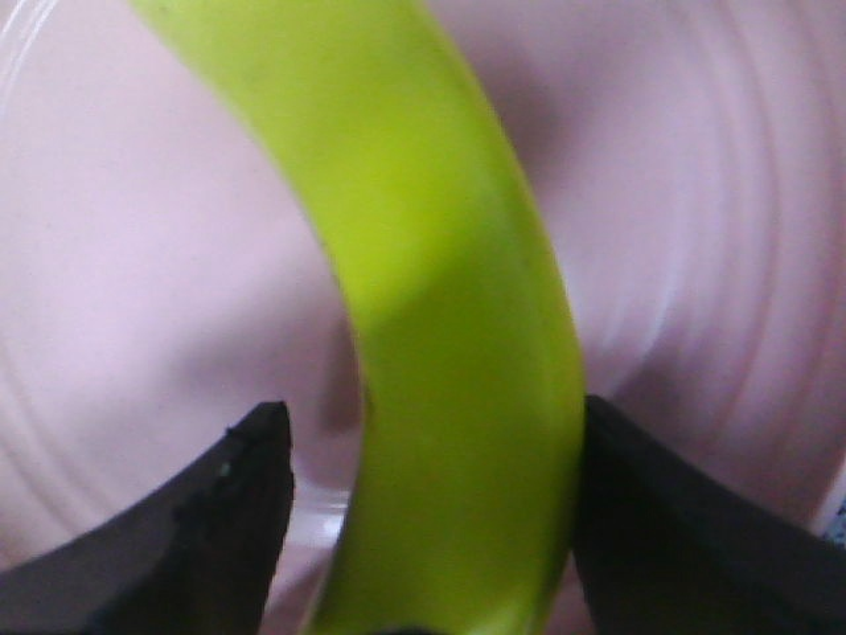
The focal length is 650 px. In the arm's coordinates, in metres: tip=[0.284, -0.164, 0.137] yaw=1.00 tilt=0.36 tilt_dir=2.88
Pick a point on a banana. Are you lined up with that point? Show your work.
Banana: pixel (436, 265)
Spot straight below the gripper: (421, 476)
Gap right in the picture: about 0.003 m
Gap up in the picture: about 0.036 m
Picture right, in the arm's axes = (cos(yaw), sin(yaw)) = (cos(1.00), sin(1.00)) = (0.540, 0.841)
Picture up, in the arm's axes = (-sin(yaw), cos(yaw)) = (-0.841, 0.540)
Move = gap right * picture right + gap up * picture up = 0.003 * (0.540, 0.841) + 0.036 * (-0.841, 0.540) = (-0.029, 0.022) m
Target = tip + move = (0.284, -0.164) + (-0.029, 0.022) = (0.255, -0.142) m
Length of the move = sqrt((-0.029)^2 + 0.022^2) = 0.036 m
Lined up (within 0.02 m)? 0.036 >= 0.02, so no
